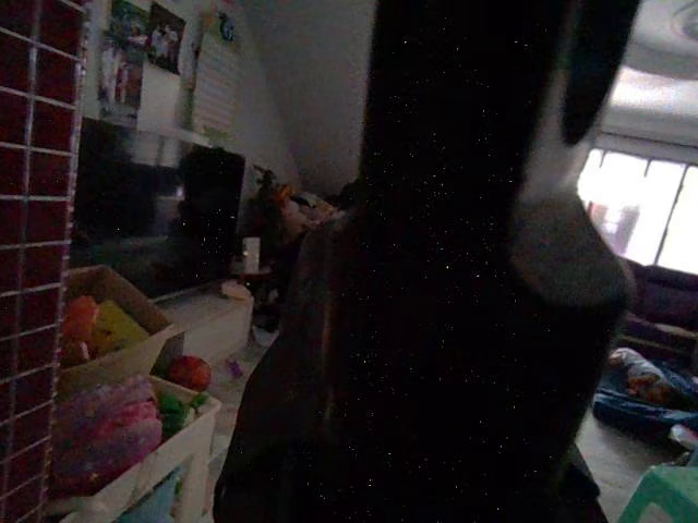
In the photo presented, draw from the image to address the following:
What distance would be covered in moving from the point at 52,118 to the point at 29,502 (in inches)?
17.01

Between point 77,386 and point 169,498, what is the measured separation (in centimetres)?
43.0

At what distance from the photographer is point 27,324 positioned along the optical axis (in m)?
0.445

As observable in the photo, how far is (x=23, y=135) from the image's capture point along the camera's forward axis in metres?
0.394

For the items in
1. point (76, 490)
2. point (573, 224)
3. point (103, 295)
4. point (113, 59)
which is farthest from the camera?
point (113, 59)

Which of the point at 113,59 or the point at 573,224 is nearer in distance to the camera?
the point at 573,224

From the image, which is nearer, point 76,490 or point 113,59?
point 76,490

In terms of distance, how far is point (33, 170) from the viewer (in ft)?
1.348

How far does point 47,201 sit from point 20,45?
0.138m

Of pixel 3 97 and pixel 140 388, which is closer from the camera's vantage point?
pixel 3 97

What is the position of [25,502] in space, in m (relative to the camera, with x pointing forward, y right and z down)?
(0.503, -0.371, 0.273)

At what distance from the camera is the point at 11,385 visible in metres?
0.444

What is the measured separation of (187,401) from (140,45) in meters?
1.225

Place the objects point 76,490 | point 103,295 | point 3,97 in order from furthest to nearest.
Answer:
1. point 103,295
2. point 76,490
3. point 3,97

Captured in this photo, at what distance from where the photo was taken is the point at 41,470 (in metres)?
0.514

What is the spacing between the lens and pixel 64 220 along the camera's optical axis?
1.494ft

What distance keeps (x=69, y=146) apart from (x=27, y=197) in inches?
2.57

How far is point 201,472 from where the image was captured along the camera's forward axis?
3.307 feet

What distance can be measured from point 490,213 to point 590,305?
1.7 centimetres

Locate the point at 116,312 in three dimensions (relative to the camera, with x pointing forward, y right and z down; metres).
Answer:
(0.969, -0.519, 0.110)

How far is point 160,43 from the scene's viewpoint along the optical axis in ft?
5.218

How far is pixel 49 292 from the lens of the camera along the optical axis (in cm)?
46.1

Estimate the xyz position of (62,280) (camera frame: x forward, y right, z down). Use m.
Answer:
(0.474, -0.311, 0.020)
